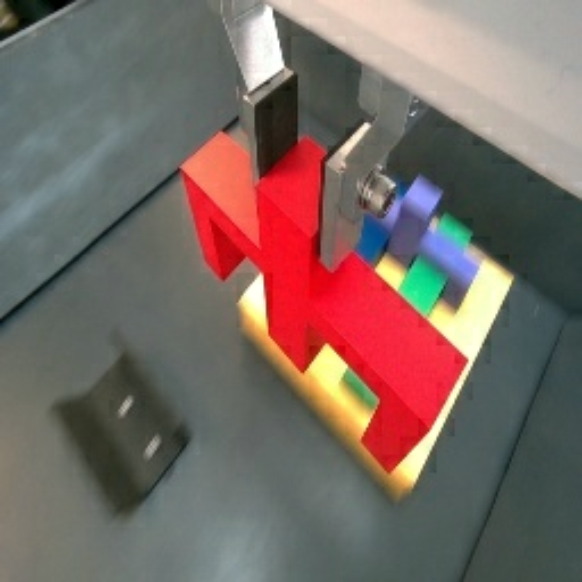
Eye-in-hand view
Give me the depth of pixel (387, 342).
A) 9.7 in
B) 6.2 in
B
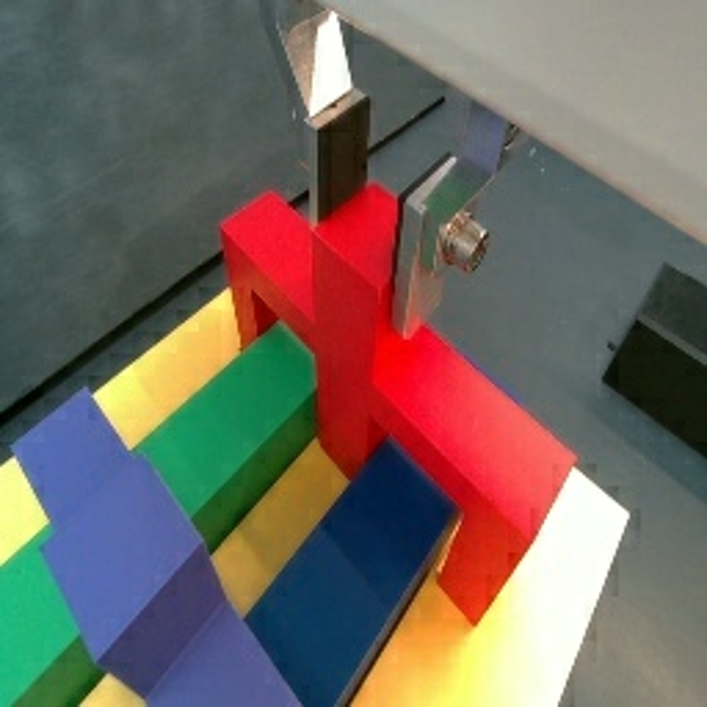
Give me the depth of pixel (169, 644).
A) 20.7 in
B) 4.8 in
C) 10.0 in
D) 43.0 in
B
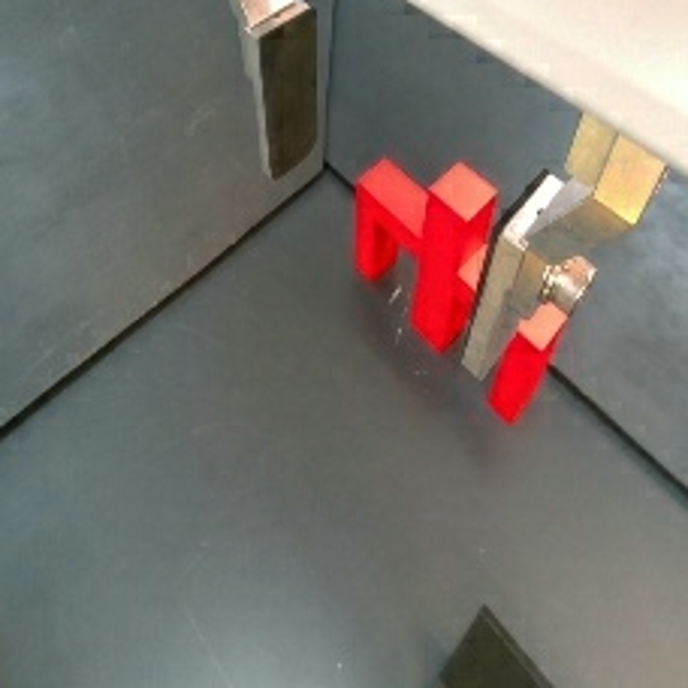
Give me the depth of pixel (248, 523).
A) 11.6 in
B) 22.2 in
A
